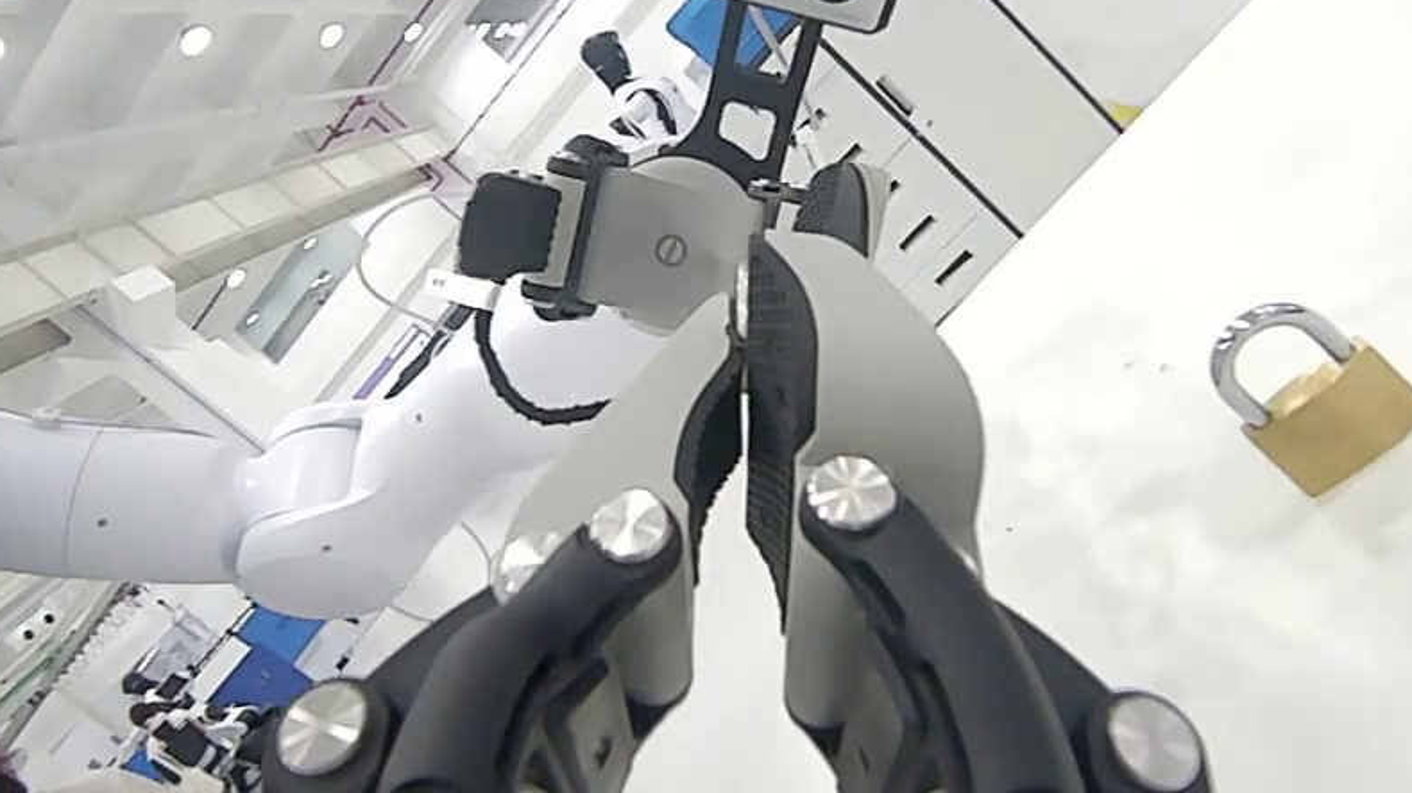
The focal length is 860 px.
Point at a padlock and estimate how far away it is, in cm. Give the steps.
Position in the image: (1339, 416)
Endpoints: (1255, 444), (1357, 342)
Size in pixels = √((1357 − 1255)² + (444 − 342)²) = 144 px
Physical size ≈ 4.6 cm
Depth = focal length × physical size ÷ size in pixels = 860 × 4.6 ÷ 144 = 27.5 cm
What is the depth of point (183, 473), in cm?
48.6
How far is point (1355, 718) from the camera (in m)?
0.205
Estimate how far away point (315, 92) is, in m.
5.960
